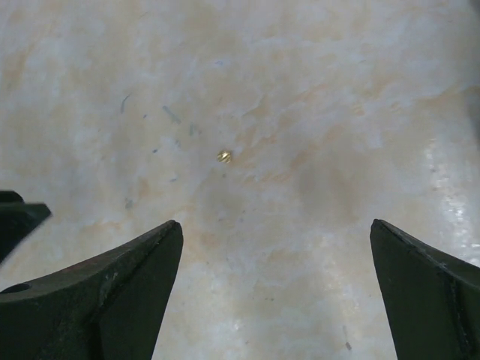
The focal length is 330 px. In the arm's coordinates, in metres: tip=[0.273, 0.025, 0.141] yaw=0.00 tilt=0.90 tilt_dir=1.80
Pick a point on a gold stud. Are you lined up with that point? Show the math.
Gold stud: pixel (225, 154)
Going straight down, the gripper lands at: (321, 206)
Error right in the picture ~ -0.086 m
Error up in the picture ~ 0.045 m
Picture right, in the arm's axes = (cos(yaw), sin(yaw)) = (cos(0.00), sin(0.00)) = (1.000, 0.000)
Picture up, in the arm's axes = (-sin(yaw), cos(yaw)) = (0.000, 1.000)
Move = error right * picture right + error up * picture up = -0.086 * (1.000, 0.000) + 0.045 * (0.000, 1.000) = (-0.086, 0.045) m
New position = tip + move = (0.273, 0.025) + (-0.086, 0.045) = (0.187, 0.070) m
Length of the move = sqrt((-0.086)**2 + 0.045**2) = 0.097 m
Lined up (within 0.02 m)? 0.097 >= 0.02, so no
